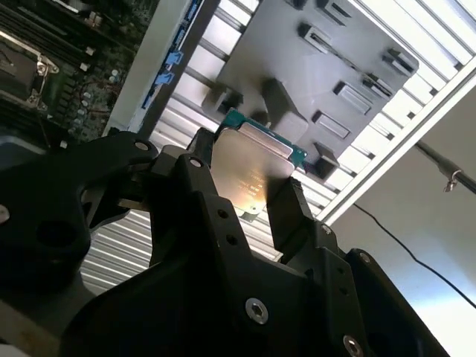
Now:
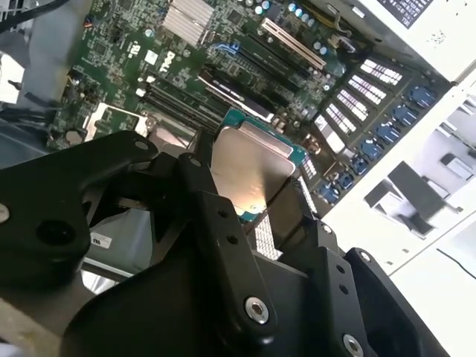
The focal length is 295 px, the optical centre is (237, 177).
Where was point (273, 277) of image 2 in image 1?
on the gripper
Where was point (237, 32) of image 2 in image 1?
out of view
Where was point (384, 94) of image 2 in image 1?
out of view
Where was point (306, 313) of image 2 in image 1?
on the gripper
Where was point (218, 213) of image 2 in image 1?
on the gripper
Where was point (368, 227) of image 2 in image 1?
hidden
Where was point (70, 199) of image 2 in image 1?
on the gripper
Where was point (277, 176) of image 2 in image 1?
moved
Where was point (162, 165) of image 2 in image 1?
on the gripper
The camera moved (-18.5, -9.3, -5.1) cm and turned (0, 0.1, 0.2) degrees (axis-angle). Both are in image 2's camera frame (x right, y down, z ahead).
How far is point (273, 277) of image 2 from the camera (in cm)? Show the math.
In image 1: it moves with the camera, so can't triangulate
Depth by eye ~ 8.2 cm
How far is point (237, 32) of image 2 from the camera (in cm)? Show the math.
In image 1: out of view, so can't triangulate
Depth by eye ~ 33.1 cm
